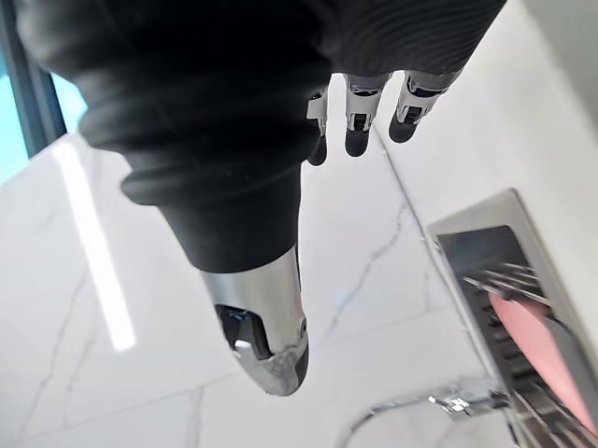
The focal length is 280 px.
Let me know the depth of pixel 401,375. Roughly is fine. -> 50 centimetres
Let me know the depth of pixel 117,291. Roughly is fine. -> 67 centimetres
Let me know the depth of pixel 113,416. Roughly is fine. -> 65 centimetres
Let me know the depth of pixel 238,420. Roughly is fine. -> 57 centimetres
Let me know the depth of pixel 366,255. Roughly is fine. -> 54 centimetres
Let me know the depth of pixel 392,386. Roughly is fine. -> 50 centimetres
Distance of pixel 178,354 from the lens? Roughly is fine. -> 62 centimetres
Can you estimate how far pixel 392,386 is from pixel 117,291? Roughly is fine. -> 63 centimetres
